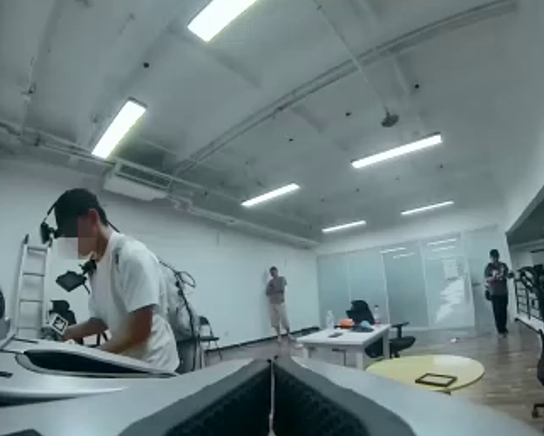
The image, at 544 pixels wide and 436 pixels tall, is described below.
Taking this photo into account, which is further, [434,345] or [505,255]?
[505,255]

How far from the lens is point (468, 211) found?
560.3 cm

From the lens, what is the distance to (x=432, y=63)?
2.625 metres

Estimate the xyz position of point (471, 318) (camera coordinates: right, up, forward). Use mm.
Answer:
(4821, -2358, 4967)

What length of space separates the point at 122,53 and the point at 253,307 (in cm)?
550.0

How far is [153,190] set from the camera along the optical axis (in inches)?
157.60

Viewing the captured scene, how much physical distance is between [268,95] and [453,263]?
5906 millimetres

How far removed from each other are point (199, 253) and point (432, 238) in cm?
580.1

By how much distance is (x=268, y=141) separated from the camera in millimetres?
4298

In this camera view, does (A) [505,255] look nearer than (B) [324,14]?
No

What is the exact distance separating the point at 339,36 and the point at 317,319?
7609 millimetres

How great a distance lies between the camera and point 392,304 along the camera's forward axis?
629.0 centimetres

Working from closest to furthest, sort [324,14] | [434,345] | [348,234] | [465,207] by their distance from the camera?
[324,14] → [434,345] → [465,207] → [348,234]

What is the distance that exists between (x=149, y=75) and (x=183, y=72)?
0.383 metres

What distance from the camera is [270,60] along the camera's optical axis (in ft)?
8.205

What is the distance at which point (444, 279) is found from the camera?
5637 mm

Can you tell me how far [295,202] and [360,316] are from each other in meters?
4.154

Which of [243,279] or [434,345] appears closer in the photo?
[434,345]

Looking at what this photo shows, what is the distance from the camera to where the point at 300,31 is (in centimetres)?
217.2

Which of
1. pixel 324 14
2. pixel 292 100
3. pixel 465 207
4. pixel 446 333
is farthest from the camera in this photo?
pixel 465 207

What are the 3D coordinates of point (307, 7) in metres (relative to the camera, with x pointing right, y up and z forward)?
(0.307, 1.870, 1.926)

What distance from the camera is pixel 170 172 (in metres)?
4.470

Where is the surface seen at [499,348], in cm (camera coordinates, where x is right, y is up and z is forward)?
(350.6, -196.9, 287.8)
